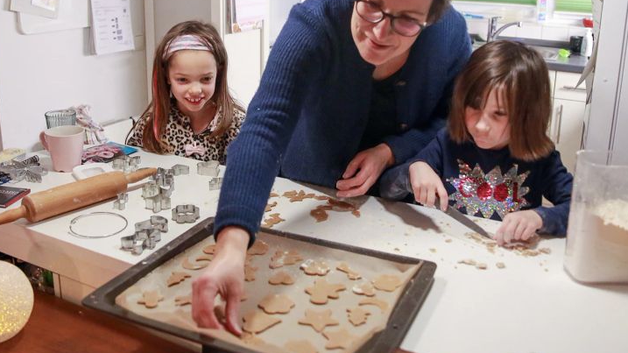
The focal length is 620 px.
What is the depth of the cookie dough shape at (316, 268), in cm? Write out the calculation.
Edges: (299, 266), (330, 270)
True size parallel to the image plane ≈ 5.1 cm
Size in pixels = √((330 - 299)² + (270 - 266)²) = 31 px
Distance from the camera = focal length × true size / size in pixels = 620 × 5.1 / 31 = 102.0 cm
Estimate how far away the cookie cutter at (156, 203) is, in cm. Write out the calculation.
Edges: (145, 207), (170, 199)
True size parallel to the image plane ≈ 5.4 cm
Size in pixels = √((170 - 145)² + (207 - 199)²) = 26 px
Distance from the camera = focal length × true size / size in pixels = 620 × 5.4 / 26 = 128.8 cm
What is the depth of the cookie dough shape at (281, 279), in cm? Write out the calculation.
Edges: (268, 279), (294, 279)
True size parallel to the image plane ≈ 4.1 cm
Size in pixels = 294 - 268 = 26 px
Distance from the camera = focal length × true size / size in pixels = 620 × 4.1 / 26 = 97.8 cm
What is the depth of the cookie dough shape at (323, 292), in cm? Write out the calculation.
Edges: (304, 289), (345, 289)
True size parallel to the image plane ≈ 6.2 cm
Size in pixels = 345 - 304 = 41 px
Distance from the camera = focal length × true size / size in pixels = 620 × 6.2 / 41 = 93.8 cm
